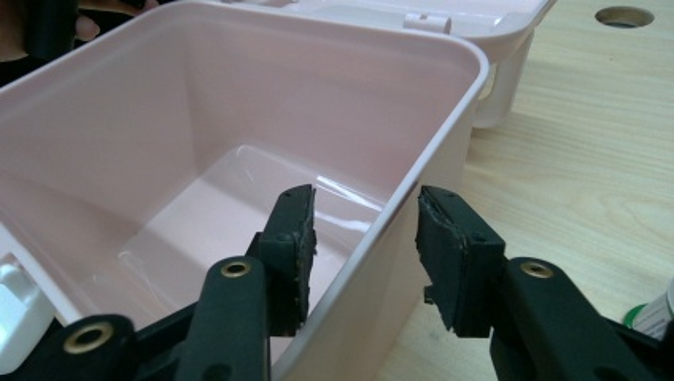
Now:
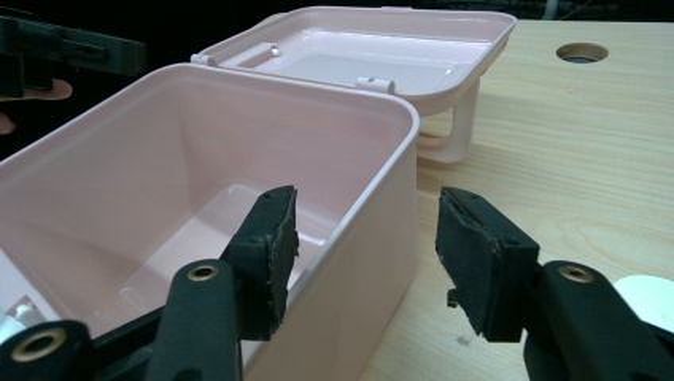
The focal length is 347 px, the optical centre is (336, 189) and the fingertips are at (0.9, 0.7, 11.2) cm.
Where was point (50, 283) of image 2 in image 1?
[41, 243]
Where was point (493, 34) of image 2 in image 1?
out of view
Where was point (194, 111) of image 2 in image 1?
[203, 58]
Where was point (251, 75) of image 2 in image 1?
[275, 13]
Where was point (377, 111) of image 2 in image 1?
[434, 57]
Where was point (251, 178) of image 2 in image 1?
[262, 139]
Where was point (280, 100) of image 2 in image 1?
[308, 44]
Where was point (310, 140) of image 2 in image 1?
[341, 94]
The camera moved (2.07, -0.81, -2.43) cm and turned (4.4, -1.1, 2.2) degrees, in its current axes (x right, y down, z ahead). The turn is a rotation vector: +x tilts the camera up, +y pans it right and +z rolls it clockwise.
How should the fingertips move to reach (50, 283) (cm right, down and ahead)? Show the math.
In image 1: (41, 243)
Lens distortion: small
With the camera's turn undone = (41, 243) rotated by (-4.4, 1.1, -2.2) degrees = (50, 281)
Disparity in y = 281 - 283 = -2 px, too small to triangulate
Depth by eye ≈ 23.3 cm
Right of the camera ≈ -19.5 cm
Down from the camera ≈ 6.4 cm
Offset = (right, down, depth) - fingertips = (-19.5, 6.4, 23.3) - (0.9, 0.7, 11.2) = (-20.4, 5.7, 12.1) cm
Between the fingers? no
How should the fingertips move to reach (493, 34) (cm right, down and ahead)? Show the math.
In image 1: out of view, so can't triangulate
Depth by eye ≈ 26.8 cm
Right of the camera ≈ 12.3 cm
Down from the camera ≈ -12.2 cm
Offset = (right, down, depth) - fingertips = (12.3, -12.2, 26.8) - (0.9, 0.7, 11.2) = (11.4, -12.9, 15.6) cm
Between the fingers? no
